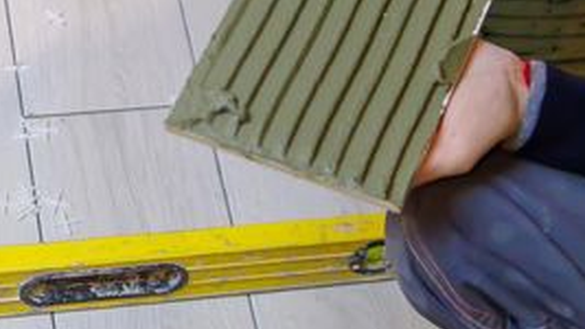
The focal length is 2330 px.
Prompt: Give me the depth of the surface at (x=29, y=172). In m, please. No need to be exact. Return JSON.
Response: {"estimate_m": 2.0}

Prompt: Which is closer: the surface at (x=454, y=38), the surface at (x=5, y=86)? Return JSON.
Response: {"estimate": "surface at (x=454, y=38)"}

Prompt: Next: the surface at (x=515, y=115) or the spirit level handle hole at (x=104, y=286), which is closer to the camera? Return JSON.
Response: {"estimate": "surface at (x=515, y=115)"}

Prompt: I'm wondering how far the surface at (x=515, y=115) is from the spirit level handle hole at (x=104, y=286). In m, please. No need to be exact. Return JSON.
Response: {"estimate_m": 0.4}

